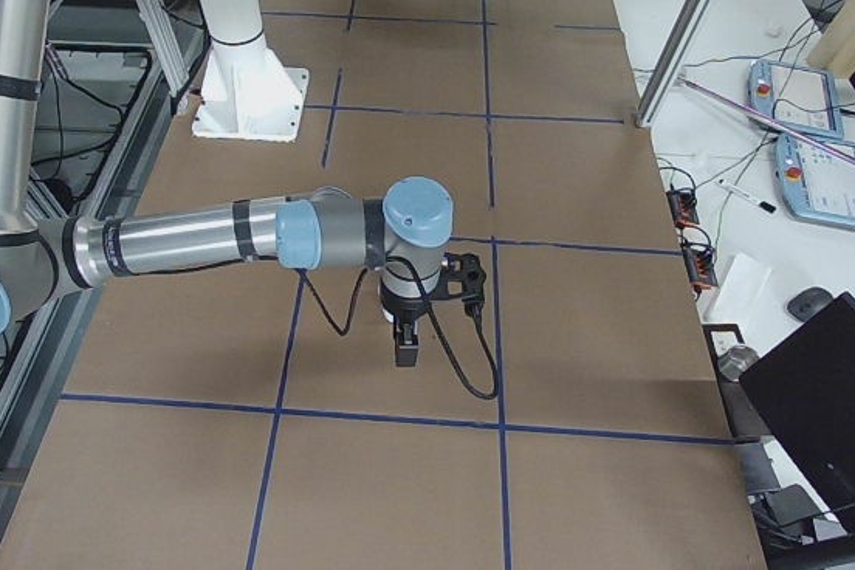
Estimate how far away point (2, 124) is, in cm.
56.4
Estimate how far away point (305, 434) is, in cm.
100.2
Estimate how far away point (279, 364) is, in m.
1.076
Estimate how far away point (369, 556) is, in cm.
89.1
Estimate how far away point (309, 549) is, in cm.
89.8
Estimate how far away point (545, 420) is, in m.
1.014
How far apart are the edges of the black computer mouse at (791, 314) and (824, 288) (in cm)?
10.5
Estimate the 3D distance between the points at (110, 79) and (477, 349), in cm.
237.1
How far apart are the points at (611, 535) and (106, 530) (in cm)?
80.4
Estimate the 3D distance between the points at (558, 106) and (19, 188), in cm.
126.6
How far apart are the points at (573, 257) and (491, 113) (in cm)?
46.1
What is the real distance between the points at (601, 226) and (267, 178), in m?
0.768
